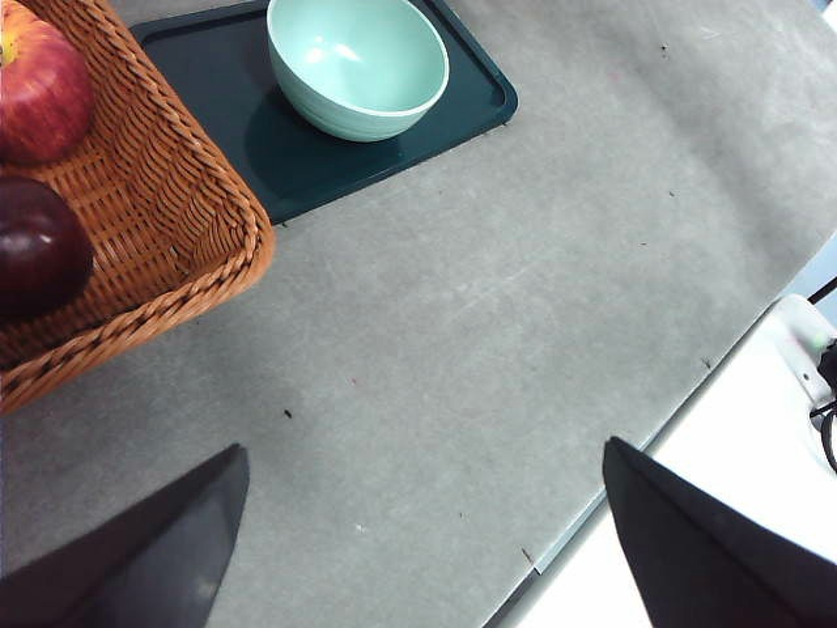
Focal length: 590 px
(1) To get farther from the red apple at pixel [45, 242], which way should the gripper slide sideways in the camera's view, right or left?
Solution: right
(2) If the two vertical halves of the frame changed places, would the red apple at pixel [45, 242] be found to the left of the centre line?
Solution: no
